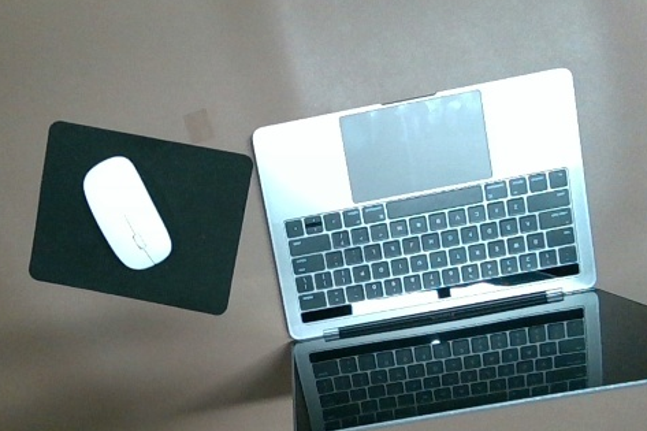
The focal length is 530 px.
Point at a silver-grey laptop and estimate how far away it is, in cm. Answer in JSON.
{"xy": [437, 207], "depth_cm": 50.6}
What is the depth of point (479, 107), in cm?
49.5
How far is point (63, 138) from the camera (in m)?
0.523
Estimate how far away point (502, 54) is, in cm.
49.4
